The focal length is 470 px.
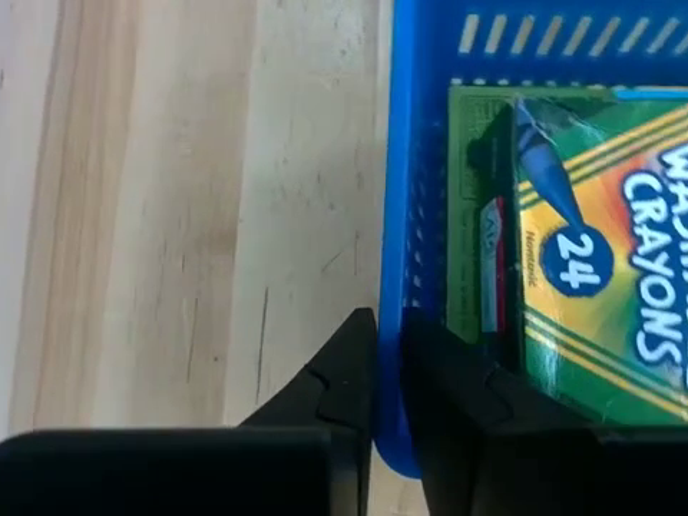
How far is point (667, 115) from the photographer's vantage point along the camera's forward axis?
0.10 meters

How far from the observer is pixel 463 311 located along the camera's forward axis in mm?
109

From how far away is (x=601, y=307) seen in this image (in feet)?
0.30

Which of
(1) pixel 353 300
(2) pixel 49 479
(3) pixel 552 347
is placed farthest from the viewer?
(1) pixel 353 300

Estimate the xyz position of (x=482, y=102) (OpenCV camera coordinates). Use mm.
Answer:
(36, -40, 120)

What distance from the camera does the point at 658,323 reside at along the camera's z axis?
91 mm

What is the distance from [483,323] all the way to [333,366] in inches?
1.74

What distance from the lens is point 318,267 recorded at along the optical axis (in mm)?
156

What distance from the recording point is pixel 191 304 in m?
0.16

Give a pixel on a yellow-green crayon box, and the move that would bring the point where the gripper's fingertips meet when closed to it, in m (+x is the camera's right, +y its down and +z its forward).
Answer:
(641,244), offset (0.049, -0.021, -0.015)

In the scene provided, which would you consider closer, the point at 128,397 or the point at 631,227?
the point at 631,227

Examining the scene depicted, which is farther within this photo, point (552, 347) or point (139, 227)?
point (139, 227)

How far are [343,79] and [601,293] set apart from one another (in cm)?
11.4

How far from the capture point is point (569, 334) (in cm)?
9.2

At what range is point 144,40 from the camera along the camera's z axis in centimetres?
17.5

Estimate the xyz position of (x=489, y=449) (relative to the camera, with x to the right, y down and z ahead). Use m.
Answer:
(0.018, 0.024, 0.059)

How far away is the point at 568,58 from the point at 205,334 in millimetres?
137

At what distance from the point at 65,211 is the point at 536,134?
155 millimetres
